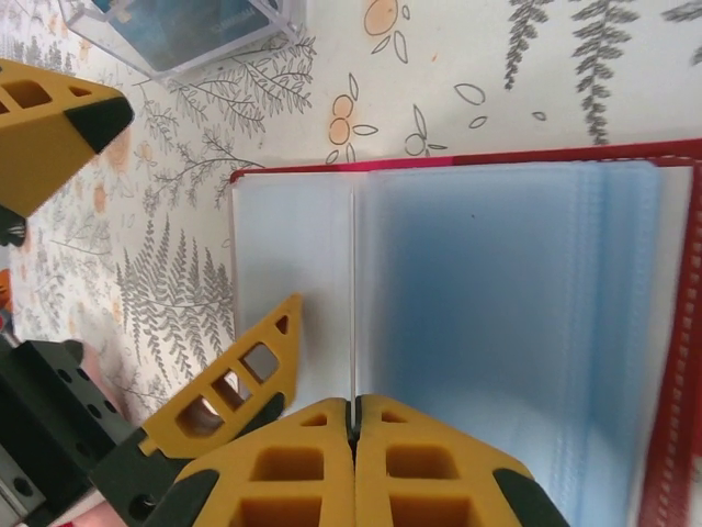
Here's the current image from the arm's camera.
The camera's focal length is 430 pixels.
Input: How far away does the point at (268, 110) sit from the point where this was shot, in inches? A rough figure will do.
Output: About 7 in from the camera.
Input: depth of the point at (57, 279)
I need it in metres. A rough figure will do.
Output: I'd say 0.40 m.
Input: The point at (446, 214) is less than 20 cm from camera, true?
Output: Yes.
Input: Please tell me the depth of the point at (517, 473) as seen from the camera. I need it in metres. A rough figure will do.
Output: About 0.06 m from the camera.
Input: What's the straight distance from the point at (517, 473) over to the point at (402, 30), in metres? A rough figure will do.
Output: They're about 0.12 m apart.
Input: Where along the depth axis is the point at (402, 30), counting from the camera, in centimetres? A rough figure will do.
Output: Roughly 13 cm from the viewpoint.
